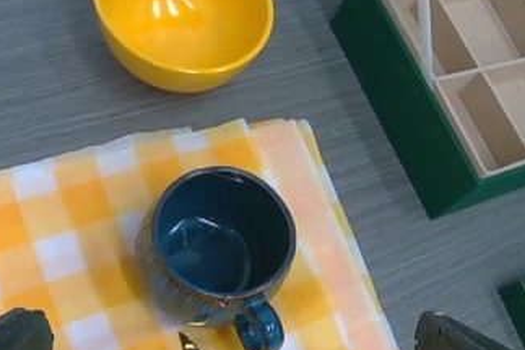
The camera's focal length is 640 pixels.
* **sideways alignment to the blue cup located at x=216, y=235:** left: 1.3 centimeters
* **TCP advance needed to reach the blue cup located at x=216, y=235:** 17.4 centimeters
